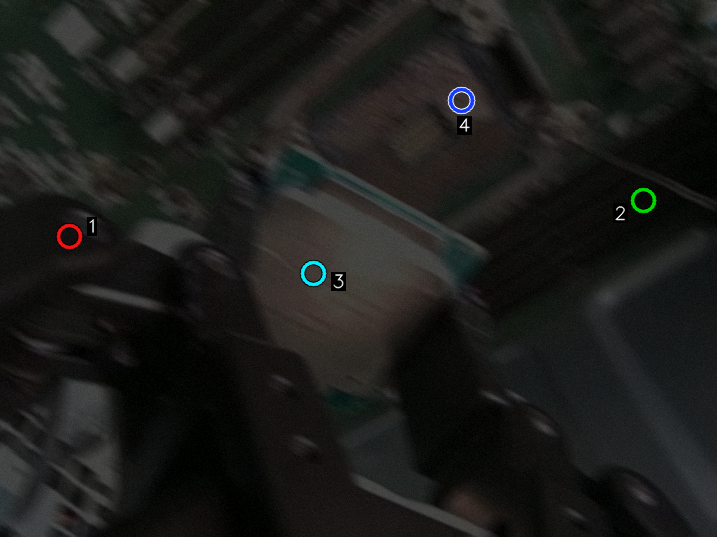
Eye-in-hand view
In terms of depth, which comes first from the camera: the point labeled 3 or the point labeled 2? the point labeled 3
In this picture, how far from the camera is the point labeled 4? 9.5 inches
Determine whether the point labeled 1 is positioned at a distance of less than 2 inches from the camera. no
